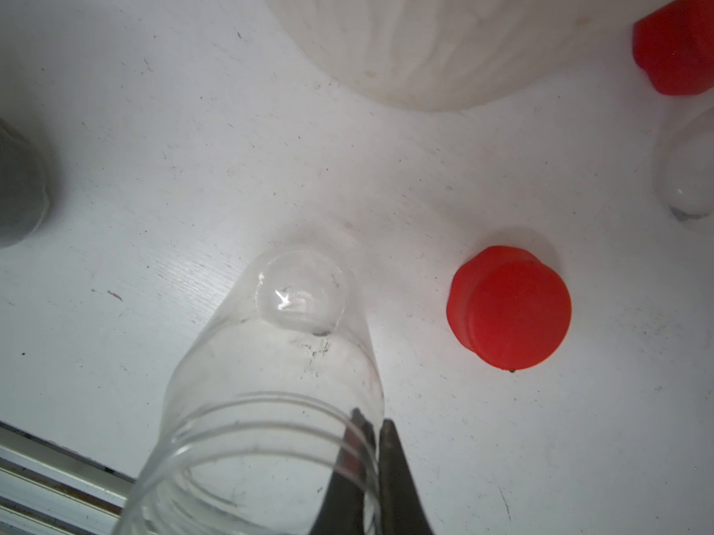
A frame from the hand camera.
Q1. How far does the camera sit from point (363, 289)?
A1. 201 millimeters

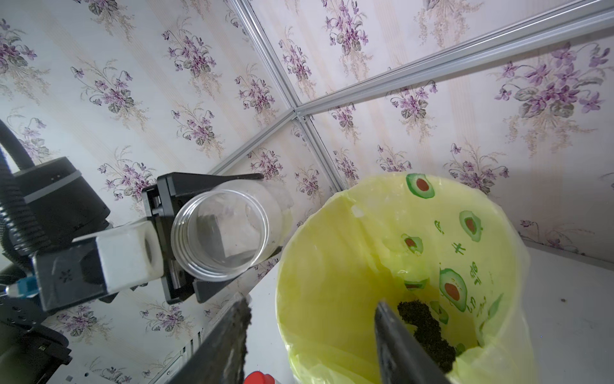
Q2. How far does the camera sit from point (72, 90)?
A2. 538 millimeters

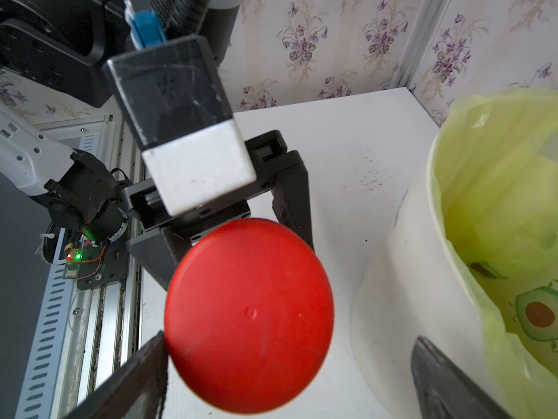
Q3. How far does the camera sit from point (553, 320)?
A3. 276 millimeters

